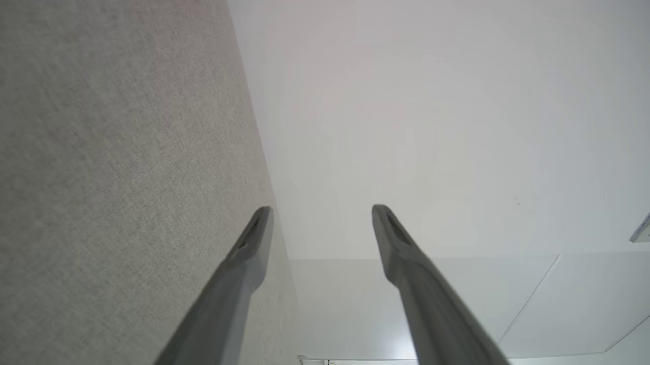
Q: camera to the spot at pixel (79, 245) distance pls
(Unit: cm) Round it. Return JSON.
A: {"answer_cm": 12}
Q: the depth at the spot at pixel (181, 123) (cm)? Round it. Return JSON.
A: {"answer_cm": 19}
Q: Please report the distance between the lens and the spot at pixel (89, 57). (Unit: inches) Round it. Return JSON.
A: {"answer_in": 5}
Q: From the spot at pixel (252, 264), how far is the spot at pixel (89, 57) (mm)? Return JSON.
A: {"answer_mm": 143}
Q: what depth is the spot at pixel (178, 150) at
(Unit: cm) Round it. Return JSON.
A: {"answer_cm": 19}
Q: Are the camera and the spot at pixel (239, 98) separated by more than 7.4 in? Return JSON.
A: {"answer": true}
